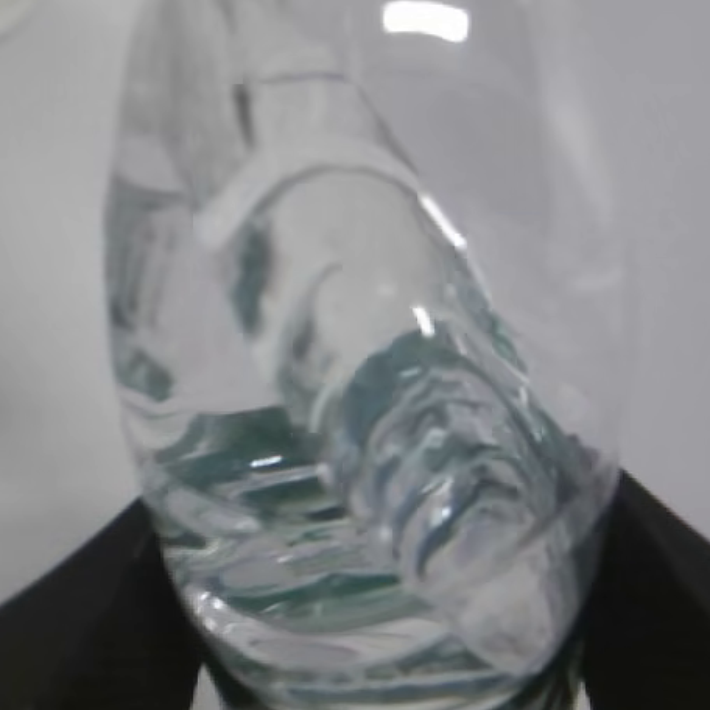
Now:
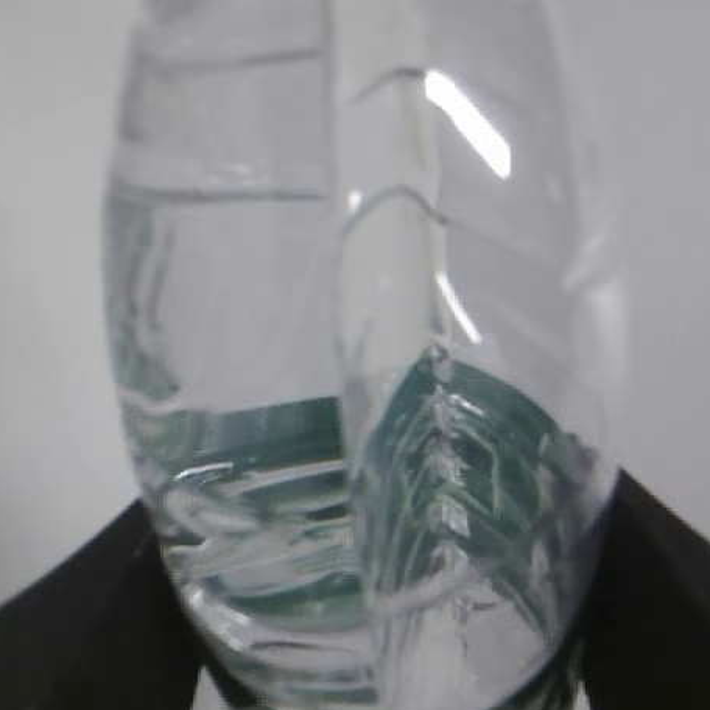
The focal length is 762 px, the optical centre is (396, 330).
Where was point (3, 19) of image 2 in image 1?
[74, 161]
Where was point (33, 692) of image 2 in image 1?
on the gripper
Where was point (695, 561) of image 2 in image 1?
on the gripper
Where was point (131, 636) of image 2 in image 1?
on the gripper
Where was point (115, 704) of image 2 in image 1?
on the gripper
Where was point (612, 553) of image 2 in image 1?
on the gripper
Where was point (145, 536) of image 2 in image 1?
on the gripper
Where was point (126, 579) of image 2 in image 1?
on the gripper
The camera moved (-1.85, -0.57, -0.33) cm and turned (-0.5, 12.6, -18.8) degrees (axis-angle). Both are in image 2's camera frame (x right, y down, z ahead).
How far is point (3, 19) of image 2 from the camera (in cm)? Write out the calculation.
Same point in image 1: (74, 161)
Lens distortion: small
Without the rotation = (74, 161) rotated by (0.5, -12.6, 18.8) degrees = (-59, -2)
Disparity in x = -59 − 3 = -62 px
Pixels from centre = -59 − 396 = -455 px
Depth = (focal length × move right − pixels from centre × move ahead) ÷ disparity = (762 × (-1.85) − (-455) × (-0.33)) ÷ (-62) = (-1409.7 − 150.15) ÷ (-62) = -1559.85 ÷ (-62) = 25.2 cm
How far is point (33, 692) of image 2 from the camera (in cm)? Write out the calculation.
Same point in image 1: it moves with the camera, so can't triangulate
Estimated depth ≈ 6.2 cm
